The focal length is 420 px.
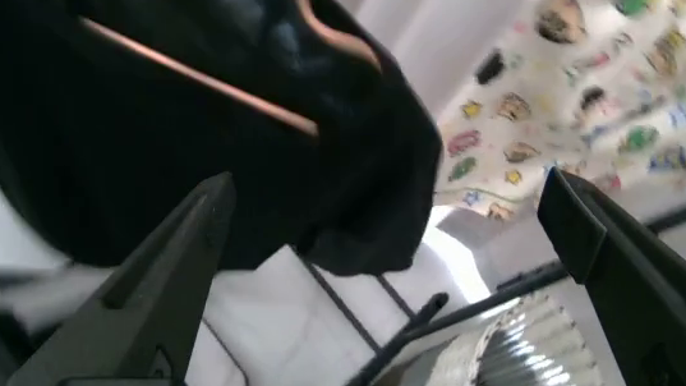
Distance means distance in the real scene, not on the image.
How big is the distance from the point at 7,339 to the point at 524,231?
1.067 metres

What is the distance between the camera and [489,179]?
58.8 centimetres

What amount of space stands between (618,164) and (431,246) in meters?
0.744

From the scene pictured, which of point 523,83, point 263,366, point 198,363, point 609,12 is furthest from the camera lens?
point 263,366

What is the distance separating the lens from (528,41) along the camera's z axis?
37.3 centimetres

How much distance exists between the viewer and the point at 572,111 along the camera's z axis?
16.72 inches

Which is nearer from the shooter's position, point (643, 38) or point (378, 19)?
point (643, 38)

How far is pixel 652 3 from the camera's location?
1.062ft

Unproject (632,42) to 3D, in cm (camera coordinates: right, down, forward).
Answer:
(26.1, -13.5, 35.6)

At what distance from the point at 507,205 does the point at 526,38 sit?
0.297 meters

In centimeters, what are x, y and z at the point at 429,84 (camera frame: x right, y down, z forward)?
(23.9, -29.5, 111.5)

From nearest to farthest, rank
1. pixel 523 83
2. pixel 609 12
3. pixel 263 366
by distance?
1. pixel 609 12
2. pixel 523 83
3. pixel 263 366

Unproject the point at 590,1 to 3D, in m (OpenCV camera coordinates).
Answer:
(0.203, -0.156, 0.325)

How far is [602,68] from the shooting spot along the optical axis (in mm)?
378

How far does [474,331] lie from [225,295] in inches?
23.43

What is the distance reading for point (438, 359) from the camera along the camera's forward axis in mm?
768

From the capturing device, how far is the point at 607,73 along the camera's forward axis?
38.5cm

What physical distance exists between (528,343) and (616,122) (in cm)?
55.6

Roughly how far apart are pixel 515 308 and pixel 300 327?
1.761 ft

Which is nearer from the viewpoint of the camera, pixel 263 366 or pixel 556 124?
pixel 556 124

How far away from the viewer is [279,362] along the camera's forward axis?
3.243ft

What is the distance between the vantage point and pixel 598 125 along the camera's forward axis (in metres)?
0.459

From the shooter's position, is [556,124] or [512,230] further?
[512,230]
